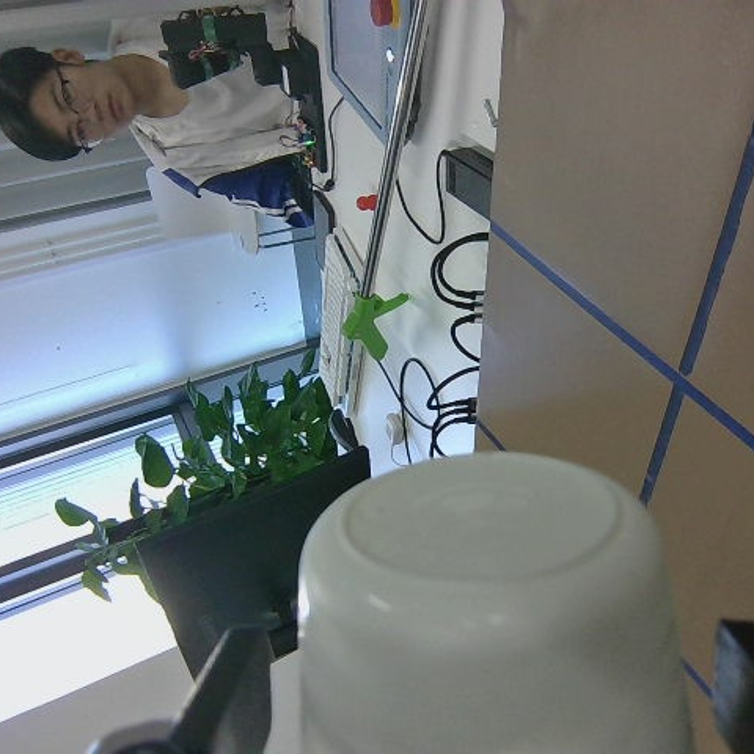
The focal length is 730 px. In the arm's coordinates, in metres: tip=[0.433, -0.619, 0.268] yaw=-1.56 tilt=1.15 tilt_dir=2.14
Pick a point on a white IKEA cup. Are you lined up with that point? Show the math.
White IKEA cup: pixel (484, 597)
Where the gripper would land if lowered straight down: right of the image
Gap right in the image ≈ 0.019 m (measured parallel to the ground, though from here the point appears left of the landing spot)
Gap up in the image ≈ 0.044 m
Image right, in the arm's axes = (cos(yaw), sin(yaw)) = (cos(-1.56), sin(-1.56)) = (0.011, -1.000)
Image up, in the arm's axes = (-sin(yaw), cos(yaw)) = (1.000, 0.011)
Move = gap right × image right + gap up × image up = 0.019 × (0.011, -1.000) + 0.044 × (1.000, 0.011) = (0.044, -0.019) m
Goal = tip + move = (0.433, -0.619) + (0.044, -0.019) = (0.477, -0.638) m
Length of the move = √(0.044² + (-0.019)²) = 0.048 m
Lined up (within 0.02 m)? 0.048 ≥ 0.02, so no
